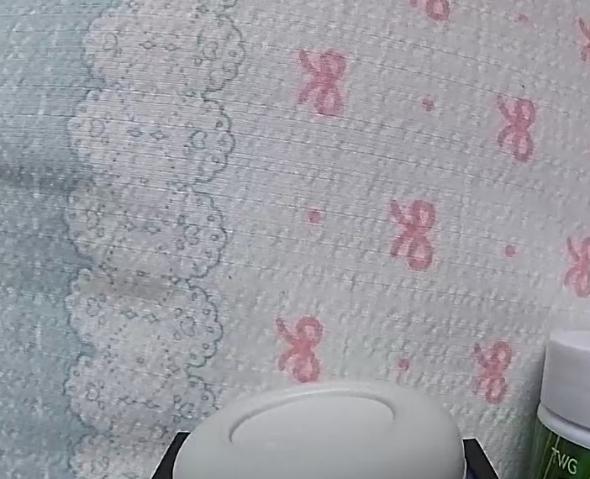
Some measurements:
Prompt: The spot at pixel (316, 444) is how far from the camera? Tell me briefly.
Response: Depth: 8.4 centimetres.

Prompt: The spot at pixel (498, 83) from the spot at pixel (281, 383), distance? Answer in a sentence.
Response: I'd say 8.8 centimetres.

Prompt: How far does the spot at pixel (116, 386) lie from the point of view of this shot? Answer in a sentence.
Response: It's 11.2 centimetres away.

